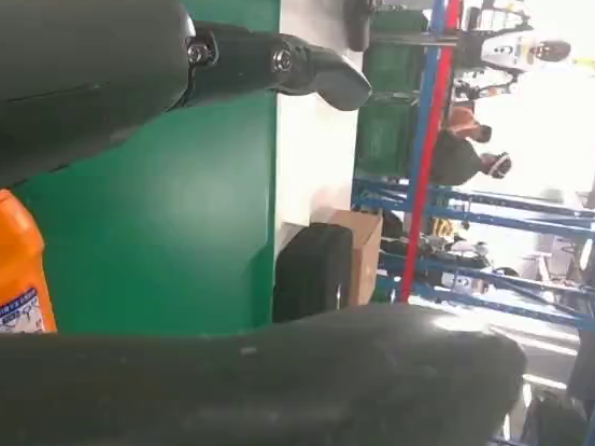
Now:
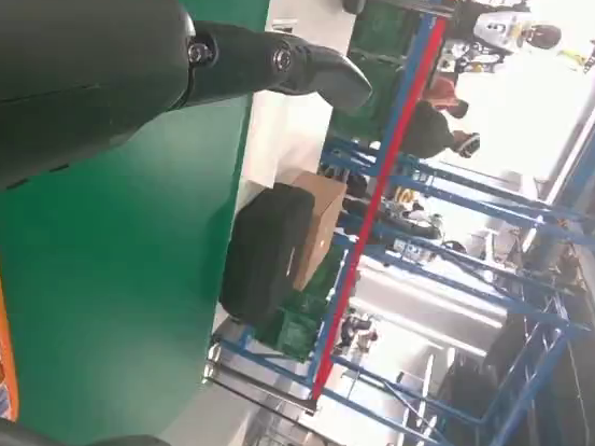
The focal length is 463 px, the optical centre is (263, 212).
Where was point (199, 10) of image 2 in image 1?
hidden
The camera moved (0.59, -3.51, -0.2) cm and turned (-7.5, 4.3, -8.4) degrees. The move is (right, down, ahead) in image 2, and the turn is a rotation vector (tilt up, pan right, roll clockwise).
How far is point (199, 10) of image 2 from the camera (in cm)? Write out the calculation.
In image 1: hidden, so can't triangulate
Depth by eye ≈ 51.0 cm
